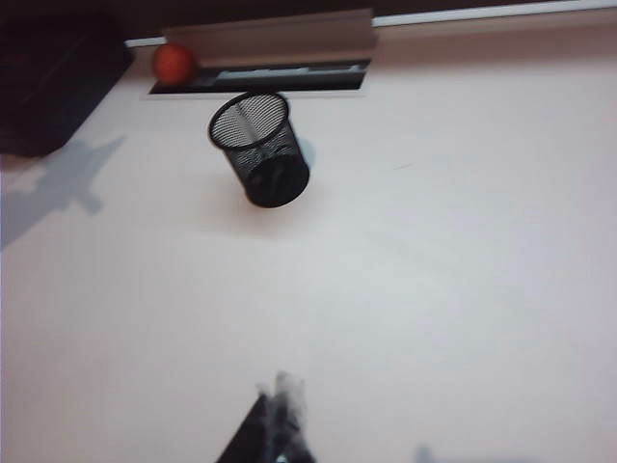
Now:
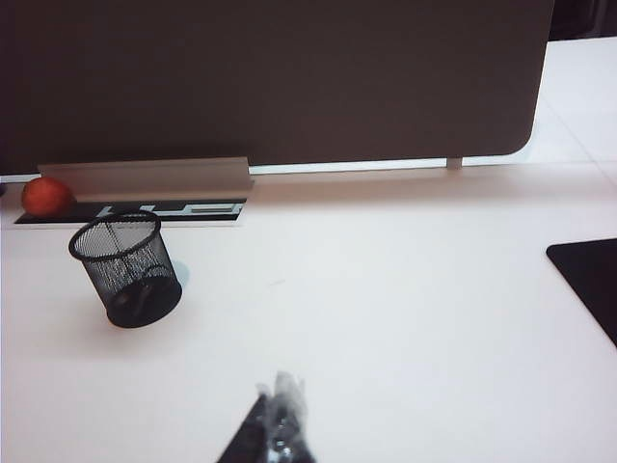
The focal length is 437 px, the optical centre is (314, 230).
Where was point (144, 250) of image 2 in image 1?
[275, 138]
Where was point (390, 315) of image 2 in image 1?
[531, 208]
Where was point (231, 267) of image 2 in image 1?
[357, 145]
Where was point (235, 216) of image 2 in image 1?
[358, 83]
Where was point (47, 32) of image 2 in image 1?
out of view
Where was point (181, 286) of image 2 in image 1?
[309, 169]
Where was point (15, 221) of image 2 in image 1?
[150, 91]
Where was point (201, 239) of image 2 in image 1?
[324, 112]
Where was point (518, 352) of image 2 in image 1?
out of view
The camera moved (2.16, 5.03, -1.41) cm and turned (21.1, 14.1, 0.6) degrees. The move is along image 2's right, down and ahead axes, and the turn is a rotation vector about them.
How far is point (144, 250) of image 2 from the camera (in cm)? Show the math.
Match in image 1: (275, 138)
Lens distortion: small
With the camera's turn undone = (275, 138) rotated by (-21.1, -14.1, -0.6) degrees = (161, 302)
Disparity in y = 302 - 250 = 52 px
Pixels from centre = 302 - 230 = 72 px
Depth = (focal length × move down - pixels from centre × move ahead) / disparity = (437 × 5.03 - 72 × (-1.41)) / 52 = (2198.11 - (-101.52)) / 52 = 2299.63 / 52 = 44.2 cm
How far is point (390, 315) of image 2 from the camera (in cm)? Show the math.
Match in image 1: (531, 208)
Lens distortion: small
With the camera's turn undone = (531, 208) rotated by (-21.1, -14.1, -0.6) degrees = (416, 368)
Disparity in y = 368 - 315 = 53 px
Pixels from centre = 368 - 230 = 138 px
Depth = (focal length × move down - pixels from centre × move ahead) / disparity = (437 × 5.03 - 138 × (-1.41)) / 53 = (2198.11 - (-194.58)) / 53 = 2392.69 / 53 = 45.1 cm
